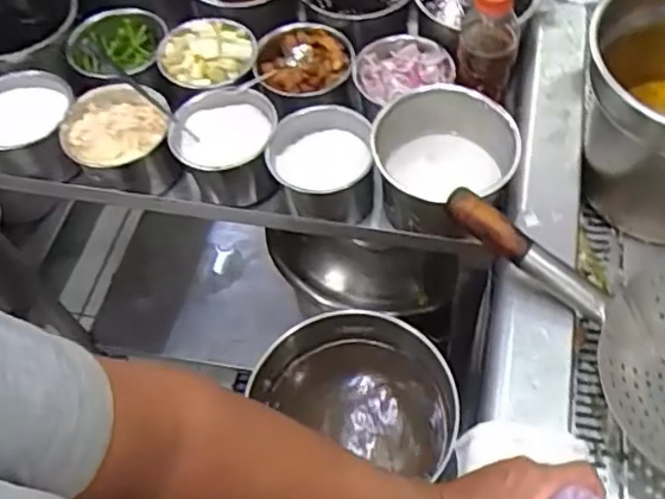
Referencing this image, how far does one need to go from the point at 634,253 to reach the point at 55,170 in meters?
0.678

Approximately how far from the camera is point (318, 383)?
0.962 metres

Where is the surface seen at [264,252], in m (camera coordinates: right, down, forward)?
(-0.143, 0.006, 1.473)

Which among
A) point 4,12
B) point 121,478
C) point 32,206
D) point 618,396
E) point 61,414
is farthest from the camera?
point 32,206

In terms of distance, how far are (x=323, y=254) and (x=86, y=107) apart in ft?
1.238

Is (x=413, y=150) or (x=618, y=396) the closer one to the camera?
(x=618, y=396)

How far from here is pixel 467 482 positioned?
533 mm

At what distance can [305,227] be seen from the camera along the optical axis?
80.1 cm

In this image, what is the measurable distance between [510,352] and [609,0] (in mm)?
367

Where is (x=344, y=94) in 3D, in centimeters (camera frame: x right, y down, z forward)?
(1.6, -18.9, 83.4)

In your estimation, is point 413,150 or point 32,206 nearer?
point 413,150

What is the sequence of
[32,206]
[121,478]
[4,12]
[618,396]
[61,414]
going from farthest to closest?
[32,206]
[4,12]
[618,396]
[121,478]
[61,414]

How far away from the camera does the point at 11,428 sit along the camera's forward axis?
31.1 centimetres

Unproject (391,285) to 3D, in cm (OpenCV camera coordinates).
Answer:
(8.8, 5.4, 101.0)

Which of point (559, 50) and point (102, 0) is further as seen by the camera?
point (102, 0)

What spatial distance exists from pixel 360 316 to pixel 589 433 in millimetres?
364

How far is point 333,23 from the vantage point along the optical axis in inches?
34.48

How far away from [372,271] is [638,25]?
1.618 ft

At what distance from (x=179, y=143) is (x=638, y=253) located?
529 millimetres

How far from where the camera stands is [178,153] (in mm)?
795

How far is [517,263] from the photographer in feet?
2.140

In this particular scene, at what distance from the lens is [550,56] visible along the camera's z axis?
2.820 feet

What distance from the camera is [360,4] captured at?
36.30 inches
